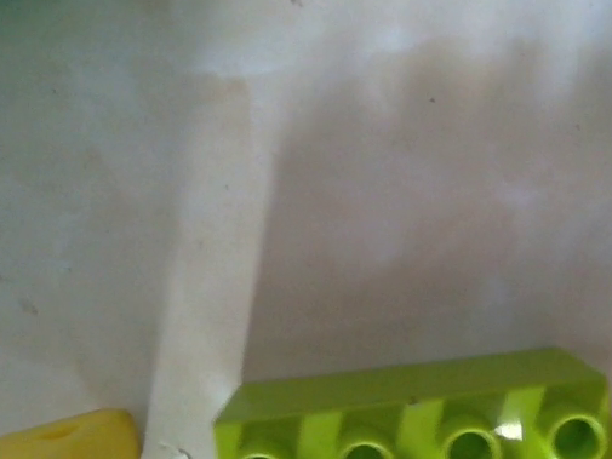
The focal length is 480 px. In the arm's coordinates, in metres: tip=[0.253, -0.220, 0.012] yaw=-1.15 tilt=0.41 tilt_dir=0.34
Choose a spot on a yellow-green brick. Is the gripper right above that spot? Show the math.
Yellow-green brick: pixel (416, 446)
Going straight down, the gripper lands at: (357, 435)
Error right in the image: about 0.008 m
Error up in the image: about 0.006 m (measured in the arm's xy plane; from this camera angle, the point appears below the landing spot)
Image right, in the arm's axes = (cos(yaw), sin(yaw)) = (cos(-1.15), sin(-1.15)) = (0.408, -0.913)
Image up, in the arm's axes = (-sin(yaw), cos(yaw)) = (0.913, 0.408)
Move = error right * image right + error up * image up = 0.008 * (0.408, -0.913) + 0.006 * (0.913, 0.408) = (0.009, -0.005) m
Target = tip + move = (0.253, -0.220) + (0.009, -0.005) = (0.262, -0.225) m
Length of the move = sqrt(0.009^2 + (-0.005)^2) = 0.010 m
Lined up (within 0.02 m)? 0.010 < 0.02, so yes
